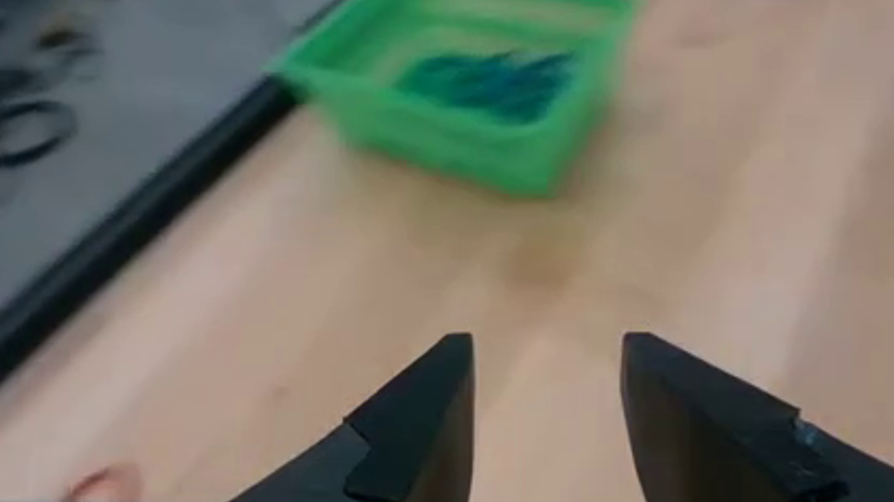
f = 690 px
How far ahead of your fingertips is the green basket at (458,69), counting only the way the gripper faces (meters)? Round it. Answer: 0.32 m
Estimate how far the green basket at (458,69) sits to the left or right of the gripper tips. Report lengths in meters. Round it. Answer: 0.03 m to the left
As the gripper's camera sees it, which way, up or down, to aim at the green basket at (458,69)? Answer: up
